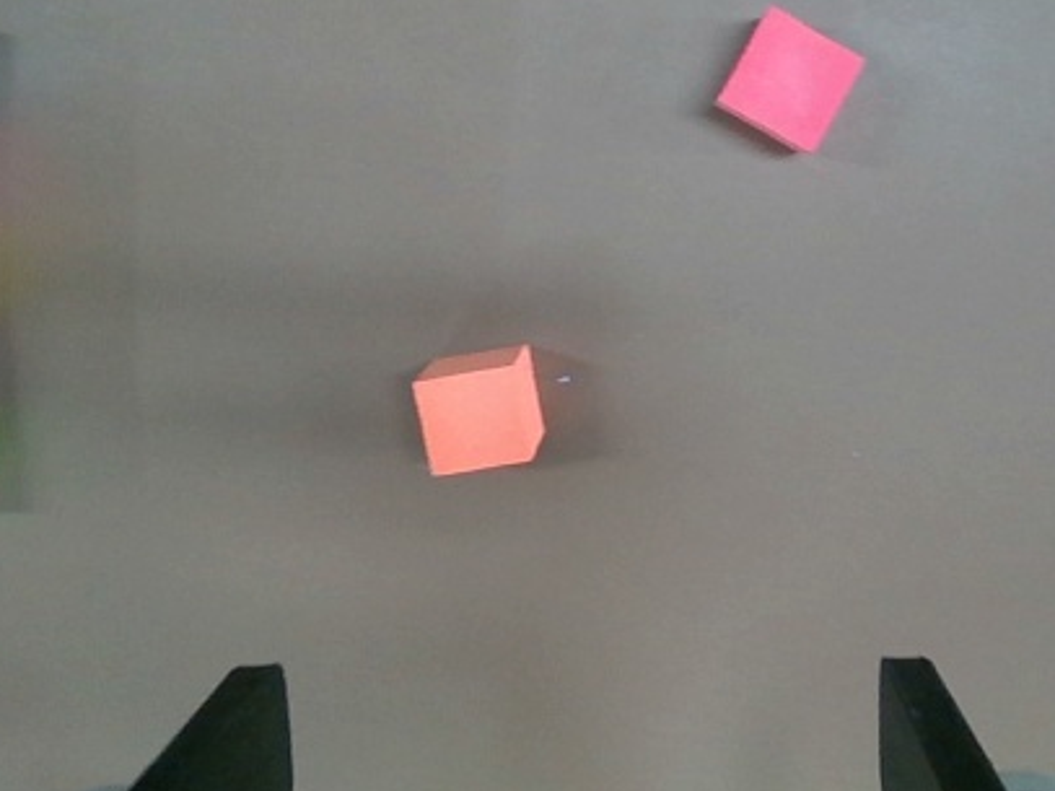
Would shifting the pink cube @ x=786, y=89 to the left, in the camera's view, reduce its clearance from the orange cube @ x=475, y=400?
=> Yes
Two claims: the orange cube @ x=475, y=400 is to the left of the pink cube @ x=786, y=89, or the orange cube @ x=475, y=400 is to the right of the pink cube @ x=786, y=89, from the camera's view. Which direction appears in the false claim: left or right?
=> Right
